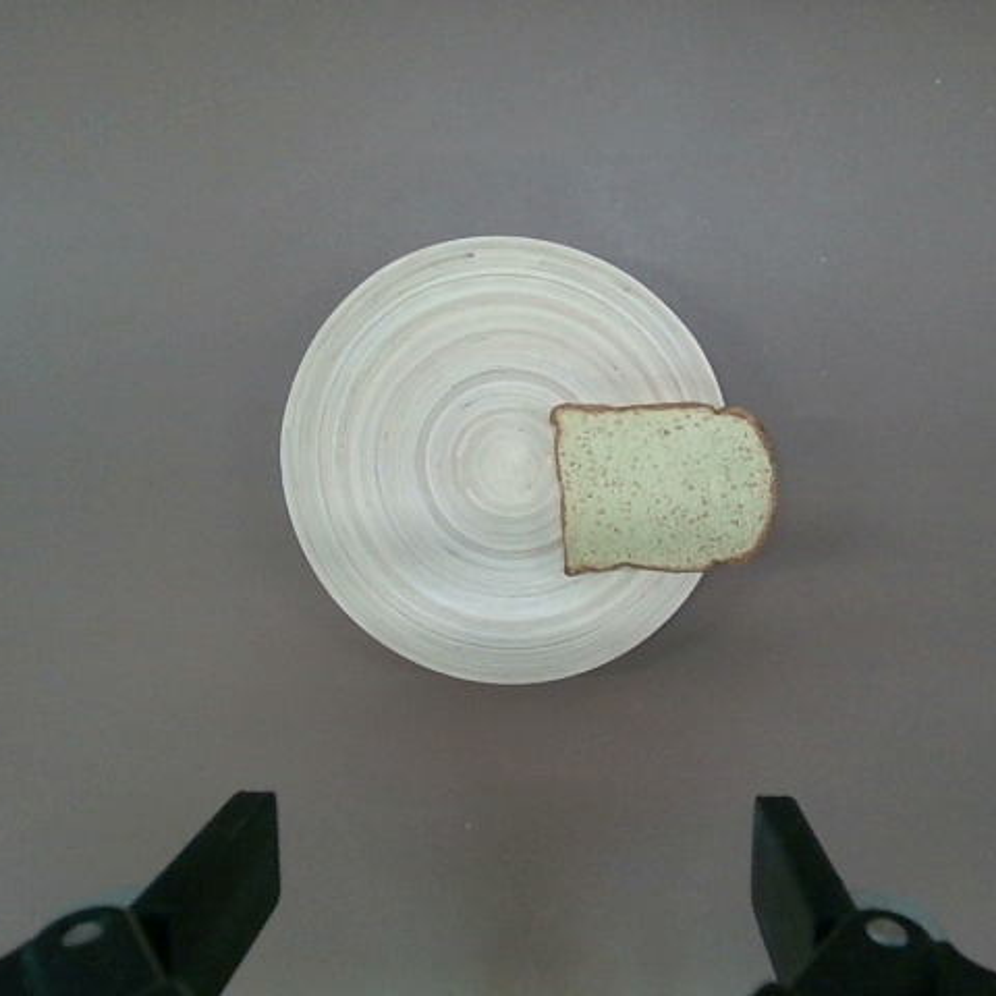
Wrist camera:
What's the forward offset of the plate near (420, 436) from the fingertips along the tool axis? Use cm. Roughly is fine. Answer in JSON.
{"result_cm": 40}
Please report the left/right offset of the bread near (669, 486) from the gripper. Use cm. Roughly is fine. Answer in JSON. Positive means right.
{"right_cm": 7}
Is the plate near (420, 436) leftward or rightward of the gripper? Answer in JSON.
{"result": "left"}
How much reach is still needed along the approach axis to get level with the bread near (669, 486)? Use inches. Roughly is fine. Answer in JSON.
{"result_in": 14}
